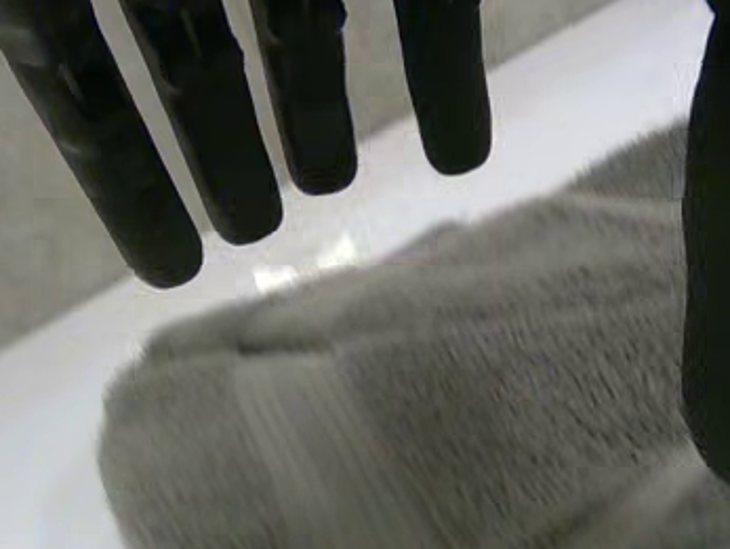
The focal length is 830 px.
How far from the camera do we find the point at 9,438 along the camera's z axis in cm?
48.1

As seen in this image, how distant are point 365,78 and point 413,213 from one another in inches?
8.15

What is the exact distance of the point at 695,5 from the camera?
73.8cm

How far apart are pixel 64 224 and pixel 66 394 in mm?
156

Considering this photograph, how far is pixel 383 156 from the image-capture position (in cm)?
65.4

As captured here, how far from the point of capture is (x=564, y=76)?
680mm

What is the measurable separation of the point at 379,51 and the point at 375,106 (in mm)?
44

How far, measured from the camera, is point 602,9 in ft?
2.64

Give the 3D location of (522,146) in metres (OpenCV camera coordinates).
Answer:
(0.111, -0.089, 0.583)

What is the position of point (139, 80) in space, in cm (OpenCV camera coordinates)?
(-15.8, -13.6, 62.4)

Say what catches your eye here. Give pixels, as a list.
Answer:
- towel (394, 493)

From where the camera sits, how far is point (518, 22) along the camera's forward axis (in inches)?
30.28

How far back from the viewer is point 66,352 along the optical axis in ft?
1.82

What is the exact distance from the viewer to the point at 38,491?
434 mm
